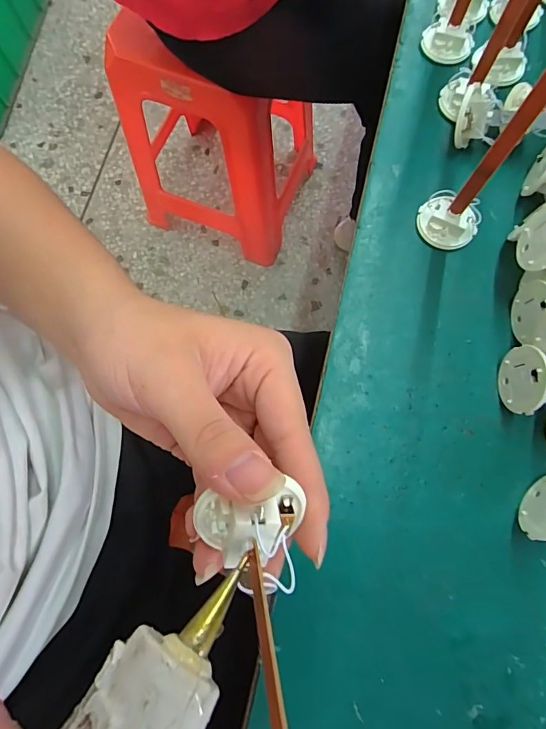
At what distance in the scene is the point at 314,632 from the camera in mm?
230

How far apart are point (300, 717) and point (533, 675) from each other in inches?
4.87

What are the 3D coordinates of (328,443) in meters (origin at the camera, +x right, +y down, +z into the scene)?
(0.034, 0.047, 0.252)

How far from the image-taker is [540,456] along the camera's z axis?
0.247 m

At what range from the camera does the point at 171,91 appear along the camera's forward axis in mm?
674

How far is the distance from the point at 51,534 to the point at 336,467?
8.05 inches

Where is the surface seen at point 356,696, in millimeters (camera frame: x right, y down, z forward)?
(43, 172, 223)

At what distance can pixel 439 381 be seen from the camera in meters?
0.259

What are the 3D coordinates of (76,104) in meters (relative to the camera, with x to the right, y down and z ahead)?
(-0.587, -0.777, 1.223)

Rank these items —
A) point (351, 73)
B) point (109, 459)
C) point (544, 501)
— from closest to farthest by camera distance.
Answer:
point (544, 501), point (109, 459), point (351, 73)

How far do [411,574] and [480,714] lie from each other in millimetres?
71

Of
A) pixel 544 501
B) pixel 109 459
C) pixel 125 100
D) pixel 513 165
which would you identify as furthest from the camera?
pixel 125 100

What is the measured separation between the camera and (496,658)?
226 mm

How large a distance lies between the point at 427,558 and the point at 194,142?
1.245 meters

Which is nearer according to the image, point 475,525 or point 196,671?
point 196,671

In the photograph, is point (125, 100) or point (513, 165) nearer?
point (513, 165)

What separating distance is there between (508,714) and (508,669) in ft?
0.066

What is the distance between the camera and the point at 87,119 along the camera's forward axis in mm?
1208

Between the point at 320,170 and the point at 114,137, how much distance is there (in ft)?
1.988

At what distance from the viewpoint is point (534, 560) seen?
0.773ft

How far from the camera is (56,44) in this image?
1.301 m

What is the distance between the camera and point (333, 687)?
0.224m

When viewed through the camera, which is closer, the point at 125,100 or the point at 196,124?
the point at 125,100
